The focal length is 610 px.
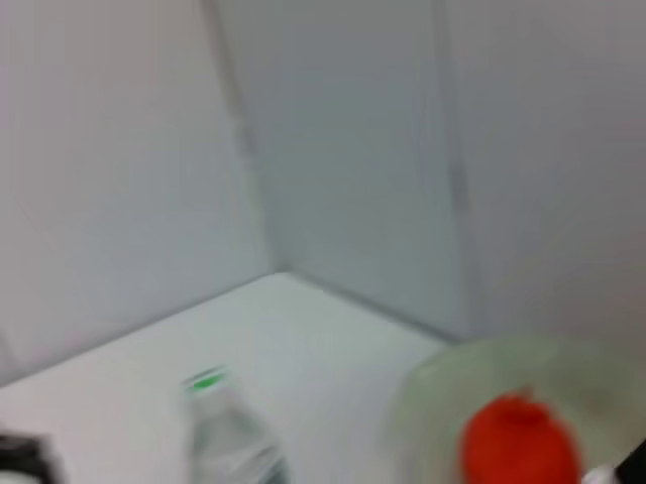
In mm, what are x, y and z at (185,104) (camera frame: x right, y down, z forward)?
(-190, -183, 806)

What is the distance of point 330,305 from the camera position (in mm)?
809

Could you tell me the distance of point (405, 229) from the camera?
69.6 cm

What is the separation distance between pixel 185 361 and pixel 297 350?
139 mm

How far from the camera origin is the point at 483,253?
0.609m

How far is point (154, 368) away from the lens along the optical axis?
739 millimetres

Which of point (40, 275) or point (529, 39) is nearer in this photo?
point (529, 39)

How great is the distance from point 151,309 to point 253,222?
0.190 meters

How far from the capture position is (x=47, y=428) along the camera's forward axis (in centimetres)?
66.2

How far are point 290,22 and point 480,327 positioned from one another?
402 mm

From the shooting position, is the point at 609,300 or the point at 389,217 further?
the point at 389,217

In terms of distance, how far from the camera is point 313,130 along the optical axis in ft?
2.495

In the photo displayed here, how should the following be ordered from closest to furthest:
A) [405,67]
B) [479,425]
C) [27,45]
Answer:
1. [479,425]
2. [405,67]
3. [27,45]

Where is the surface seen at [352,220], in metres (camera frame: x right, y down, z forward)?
(0.029, -0.030, 0.777)

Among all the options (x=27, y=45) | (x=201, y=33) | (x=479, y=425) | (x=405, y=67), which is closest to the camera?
(x=479, y=425)

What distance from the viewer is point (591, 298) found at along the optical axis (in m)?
0.526

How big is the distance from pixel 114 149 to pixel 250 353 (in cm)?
30.6

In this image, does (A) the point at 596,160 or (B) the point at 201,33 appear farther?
(B) the point at 201,33

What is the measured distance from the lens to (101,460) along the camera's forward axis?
594 mm

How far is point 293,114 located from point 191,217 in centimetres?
20.6

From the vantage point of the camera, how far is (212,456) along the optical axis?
0.370m

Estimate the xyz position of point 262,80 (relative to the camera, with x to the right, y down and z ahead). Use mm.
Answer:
(-88, -215, 806)

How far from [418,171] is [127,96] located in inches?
14.96
